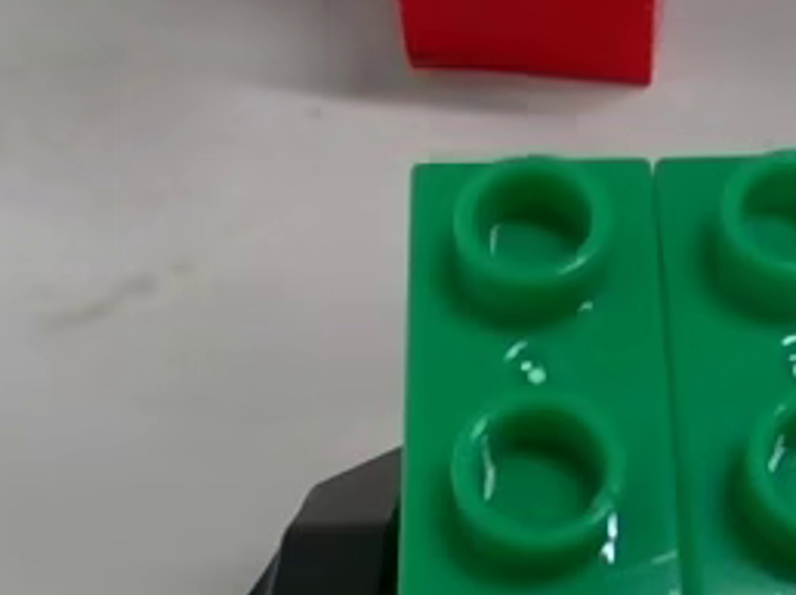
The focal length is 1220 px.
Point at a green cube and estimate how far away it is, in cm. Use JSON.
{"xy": [538, 525], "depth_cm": 7.3}
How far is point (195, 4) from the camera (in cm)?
15.6
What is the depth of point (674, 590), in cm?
7.0
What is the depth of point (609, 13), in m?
0.137
